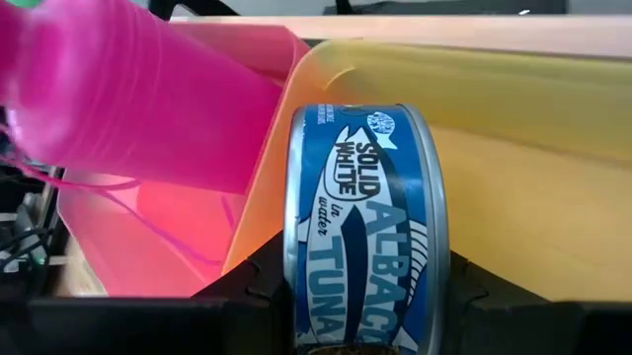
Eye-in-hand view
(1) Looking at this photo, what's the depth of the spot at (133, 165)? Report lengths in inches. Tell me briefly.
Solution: It's about 6.0 inches away.
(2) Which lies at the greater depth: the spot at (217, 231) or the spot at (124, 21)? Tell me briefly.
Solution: The farther one is the spot at (217, 231).
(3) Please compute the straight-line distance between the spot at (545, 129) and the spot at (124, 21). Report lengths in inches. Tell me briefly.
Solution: Around 7.0 inches, point to point.
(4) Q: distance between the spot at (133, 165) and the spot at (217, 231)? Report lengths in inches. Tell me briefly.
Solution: Approximately 4.8 inches.
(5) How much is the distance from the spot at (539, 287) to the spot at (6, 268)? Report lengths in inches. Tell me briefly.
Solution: Estimated: 24.0 inches.
